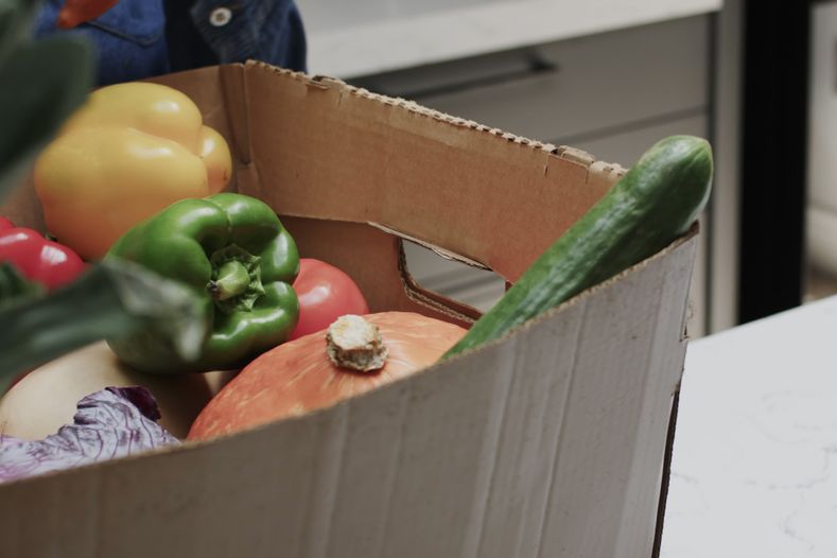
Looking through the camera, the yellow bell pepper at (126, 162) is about 98.7 cm away.
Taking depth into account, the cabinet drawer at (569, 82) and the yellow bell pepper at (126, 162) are 142.4 cm apart.
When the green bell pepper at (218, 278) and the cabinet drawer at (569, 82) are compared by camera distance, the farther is the cabinet drawer.
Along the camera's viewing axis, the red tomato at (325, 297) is 100.3 cm out.
